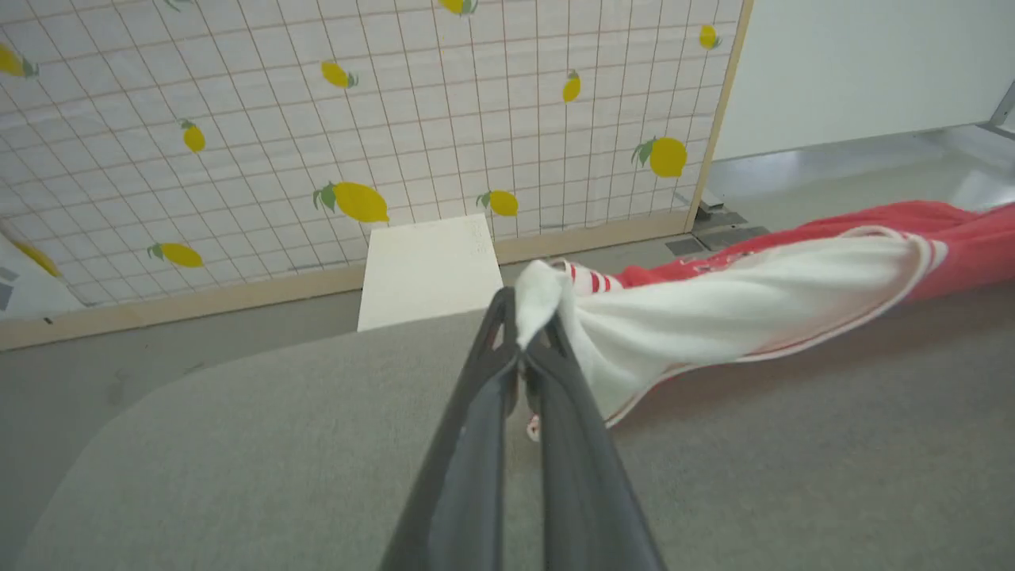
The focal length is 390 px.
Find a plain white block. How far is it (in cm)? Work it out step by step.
Pixel: (429, 269)
Edge pixels: (363, 278), (495, 253)
Apparent span = √((495 - 363)² + (278 - 253)²) = 134 px
Actual span ≈ 22.4 cm
Depth = focal length · actual span / apparent span = 390 · 22.4 / 134 = 65.2 cm
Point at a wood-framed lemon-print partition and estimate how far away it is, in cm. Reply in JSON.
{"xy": [396, 119], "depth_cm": 61.2}
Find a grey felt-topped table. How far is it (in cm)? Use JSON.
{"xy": [237, 460], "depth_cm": 20.0}
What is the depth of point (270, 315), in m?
0.79
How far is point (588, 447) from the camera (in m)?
0.06
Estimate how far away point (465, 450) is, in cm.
6.1
